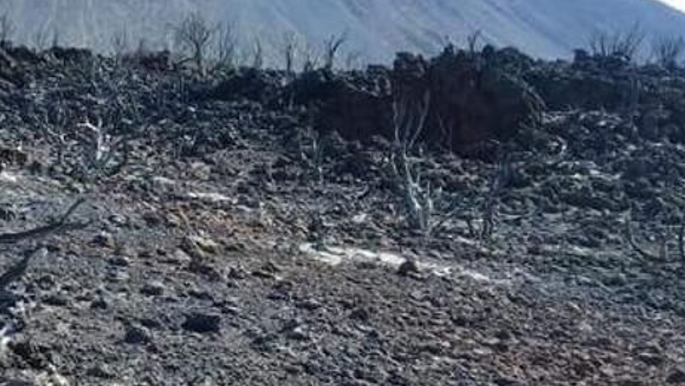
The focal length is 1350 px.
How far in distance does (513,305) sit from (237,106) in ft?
49.3

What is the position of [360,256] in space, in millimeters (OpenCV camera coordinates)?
(133, 476, 10221)

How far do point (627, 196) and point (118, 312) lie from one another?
10.5 metres

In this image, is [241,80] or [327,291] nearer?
[327,291]

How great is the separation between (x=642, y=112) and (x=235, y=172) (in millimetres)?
8313

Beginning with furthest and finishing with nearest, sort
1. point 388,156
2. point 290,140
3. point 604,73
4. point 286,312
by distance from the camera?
point 604,73
point 290,140
point 388,156
point 286,312

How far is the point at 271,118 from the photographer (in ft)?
72.1

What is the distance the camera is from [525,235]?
1291 cm

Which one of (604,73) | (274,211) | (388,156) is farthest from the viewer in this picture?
(604,73)

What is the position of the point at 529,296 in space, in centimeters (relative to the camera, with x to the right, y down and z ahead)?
(125, 70, 921)

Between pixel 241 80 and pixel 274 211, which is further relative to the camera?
pixel 241 80

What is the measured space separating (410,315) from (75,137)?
11.0 metres

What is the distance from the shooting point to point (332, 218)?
12520 millimetres

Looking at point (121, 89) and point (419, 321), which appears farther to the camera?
point (121, 89)

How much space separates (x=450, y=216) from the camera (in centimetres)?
1277

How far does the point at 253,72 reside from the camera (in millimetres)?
25380

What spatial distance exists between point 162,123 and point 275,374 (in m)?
14.8

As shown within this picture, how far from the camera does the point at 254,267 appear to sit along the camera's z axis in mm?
8453

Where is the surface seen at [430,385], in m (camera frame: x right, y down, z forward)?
(0.38, 0.84, 5.94)

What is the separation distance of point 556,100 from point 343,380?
1783 centimetres

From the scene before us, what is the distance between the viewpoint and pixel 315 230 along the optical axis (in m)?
11.2

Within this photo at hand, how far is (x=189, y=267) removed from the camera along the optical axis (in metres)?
8.01

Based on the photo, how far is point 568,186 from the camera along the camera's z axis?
1610cm
